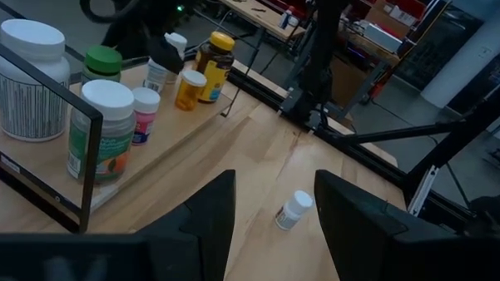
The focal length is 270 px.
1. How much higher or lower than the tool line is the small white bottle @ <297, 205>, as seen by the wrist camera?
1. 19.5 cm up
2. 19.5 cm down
2. 19.5 cm down
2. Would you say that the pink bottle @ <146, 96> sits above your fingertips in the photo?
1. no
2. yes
2. yes
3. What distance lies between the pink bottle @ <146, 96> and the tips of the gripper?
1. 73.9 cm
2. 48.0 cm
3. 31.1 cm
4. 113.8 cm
3. 31.1 cm
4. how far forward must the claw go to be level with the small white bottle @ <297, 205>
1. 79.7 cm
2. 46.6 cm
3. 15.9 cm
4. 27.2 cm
4. 27.2 cm
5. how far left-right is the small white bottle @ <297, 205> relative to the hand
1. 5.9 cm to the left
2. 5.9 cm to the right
2. 5.9 cm to the right
